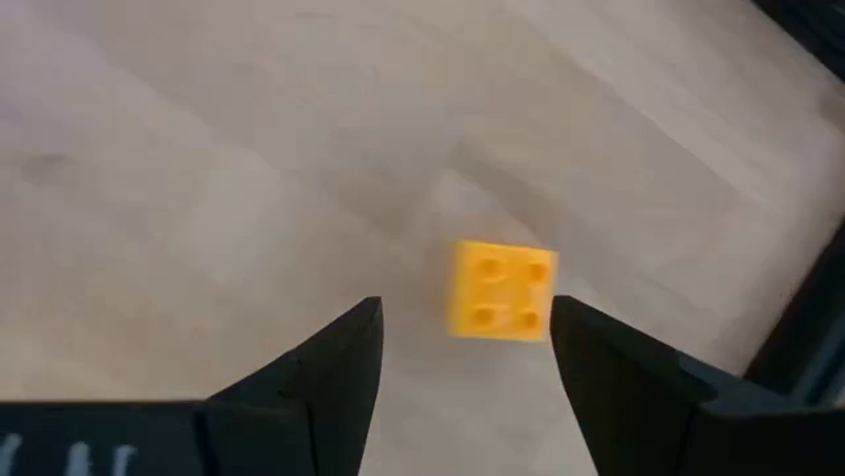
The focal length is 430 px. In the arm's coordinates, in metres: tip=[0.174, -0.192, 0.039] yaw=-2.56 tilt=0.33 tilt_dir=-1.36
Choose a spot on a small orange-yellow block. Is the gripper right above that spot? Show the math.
Small orange-yellow block: at (503, 273)
Going straight down, the gripper lands at: (438, 286)
Offset right in the image: about 0.017 m
Offset up in the image: about 0.006 m
Image right, in the arm's axes = (cos(yaw), sin(yaw)) = (cos(-2.56), sin(-2.56)) = (-0.836, -0.549)
Image up, in the arm's axes = (-sin(yaw), cos(yaw)) = (0.549, -0.836)
Move = offset right * image right + offset up * image up = 0.017 * (-0.836, -0.549) + 0.006 * (0.549, -0.836) = (-0.011, -0.014) m
New position = tip + move = (0.174, -0.192) + (-0.011, -0.014) = (0.163, -0.206) m
Length of the move = sqrt((-0.011)^2 + (-0.014)^2) = 0.018 m
Lined up (within 0.02 m)? 0.018 < 0.02, so yes
